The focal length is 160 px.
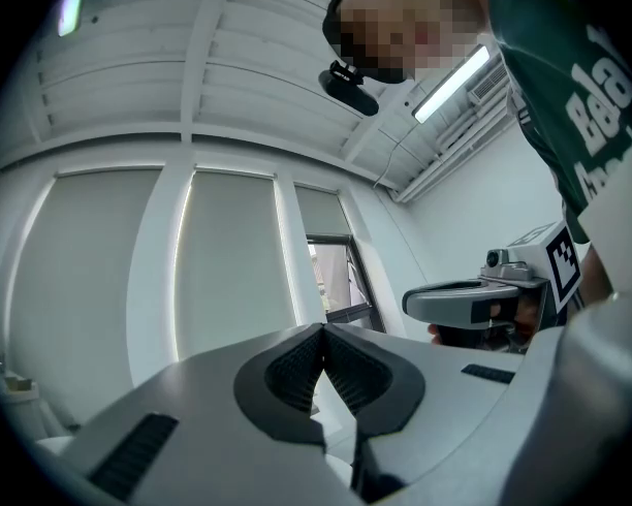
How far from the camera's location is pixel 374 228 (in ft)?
4.999

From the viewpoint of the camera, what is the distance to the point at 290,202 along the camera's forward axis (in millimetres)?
1159

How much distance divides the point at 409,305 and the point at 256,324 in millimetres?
916

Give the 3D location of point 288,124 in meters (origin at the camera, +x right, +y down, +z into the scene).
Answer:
(-0.260, -1.184, 1.184)

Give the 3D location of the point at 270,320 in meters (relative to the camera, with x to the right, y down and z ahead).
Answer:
(-0.281, 0.413, 0.894)

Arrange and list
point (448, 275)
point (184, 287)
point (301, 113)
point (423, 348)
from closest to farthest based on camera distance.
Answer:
1. point (423, 348)
2. point (184, 287)
3. point (301, 113)
4. point (448, 275)

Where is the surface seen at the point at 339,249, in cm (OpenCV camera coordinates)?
(25.0, -3.9, 166.3)

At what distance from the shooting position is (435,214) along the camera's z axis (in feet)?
6.426

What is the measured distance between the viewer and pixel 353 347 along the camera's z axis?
76 mm

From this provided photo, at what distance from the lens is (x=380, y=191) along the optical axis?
208.8 cm

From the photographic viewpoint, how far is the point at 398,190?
2.156 meters

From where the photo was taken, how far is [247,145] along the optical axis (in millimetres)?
1202

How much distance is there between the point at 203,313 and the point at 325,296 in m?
1.163

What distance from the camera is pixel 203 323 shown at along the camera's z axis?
0.718 m

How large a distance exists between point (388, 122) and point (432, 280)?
1.956 meters

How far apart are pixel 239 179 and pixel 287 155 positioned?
0.545 meters

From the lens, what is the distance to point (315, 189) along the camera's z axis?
64.65 inches

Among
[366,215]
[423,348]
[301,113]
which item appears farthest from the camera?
[366,215]

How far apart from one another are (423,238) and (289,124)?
234.0 centimetres

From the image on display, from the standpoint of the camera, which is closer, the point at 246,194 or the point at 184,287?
the point at 184,287

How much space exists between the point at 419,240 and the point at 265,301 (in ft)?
7.169

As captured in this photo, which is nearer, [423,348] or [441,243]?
[423,348]

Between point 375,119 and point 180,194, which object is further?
point 375,119
